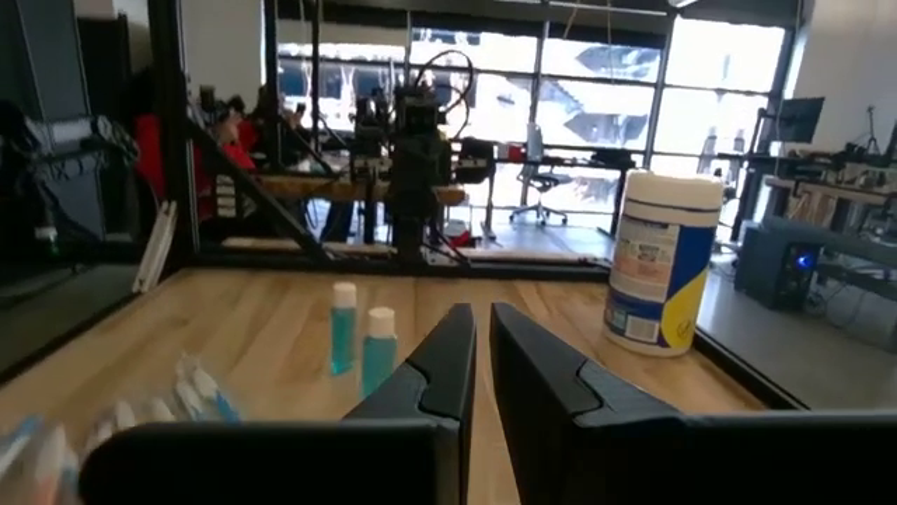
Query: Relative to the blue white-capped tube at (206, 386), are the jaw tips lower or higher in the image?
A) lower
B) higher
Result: B) higher
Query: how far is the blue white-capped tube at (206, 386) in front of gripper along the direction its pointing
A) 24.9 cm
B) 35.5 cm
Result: A) 24.9 cm
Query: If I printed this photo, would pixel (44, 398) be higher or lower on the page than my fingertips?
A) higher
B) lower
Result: B) lower
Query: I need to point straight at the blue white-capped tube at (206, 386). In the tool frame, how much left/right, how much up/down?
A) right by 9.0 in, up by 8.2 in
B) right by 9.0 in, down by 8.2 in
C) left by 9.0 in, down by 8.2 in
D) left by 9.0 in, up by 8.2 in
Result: C) left by 9.0 in, down by 8.2 in
